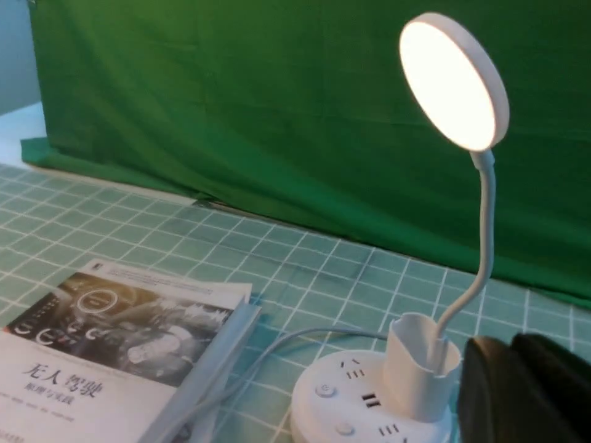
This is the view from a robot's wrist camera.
* **the cup at pixel column 420, row 369 range from camera:** 44 centimeters.
* **the surface at column 420, row 87 observed depth:** 36 centimeters.
* **the surface at column 499, row 32 depth value:** 56 centimeters.
